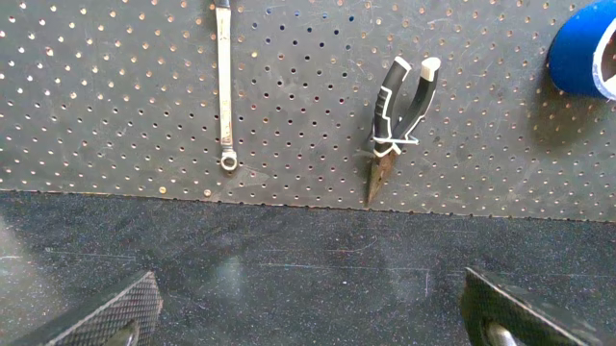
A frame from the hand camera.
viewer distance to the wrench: 346 millimetres
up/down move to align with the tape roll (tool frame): 33 millimetres up
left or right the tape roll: Right
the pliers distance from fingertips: 242 millimetres
